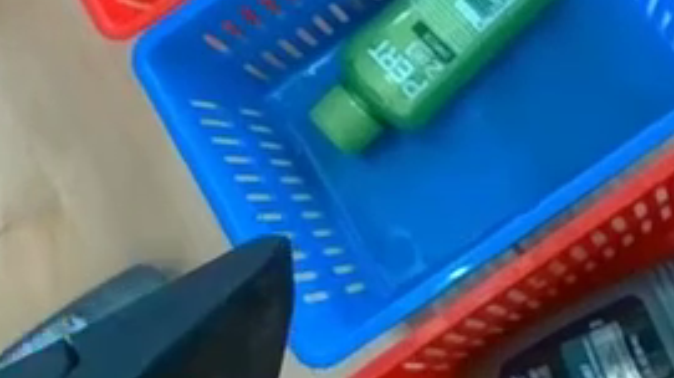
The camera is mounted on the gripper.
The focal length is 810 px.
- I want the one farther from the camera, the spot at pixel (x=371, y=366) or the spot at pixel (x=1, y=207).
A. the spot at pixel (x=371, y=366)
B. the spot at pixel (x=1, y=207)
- B.
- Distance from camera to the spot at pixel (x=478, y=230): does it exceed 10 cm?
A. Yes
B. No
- A.
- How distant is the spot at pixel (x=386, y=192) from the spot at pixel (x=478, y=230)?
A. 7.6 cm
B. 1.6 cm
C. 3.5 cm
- C.
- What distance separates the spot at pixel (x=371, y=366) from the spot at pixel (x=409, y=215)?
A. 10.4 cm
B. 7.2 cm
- B.
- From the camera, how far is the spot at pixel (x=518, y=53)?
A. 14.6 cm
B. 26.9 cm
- B.
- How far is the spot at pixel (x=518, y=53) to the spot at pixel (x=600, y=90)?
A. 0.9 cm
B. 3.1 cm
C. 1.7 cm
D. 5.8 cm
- B.
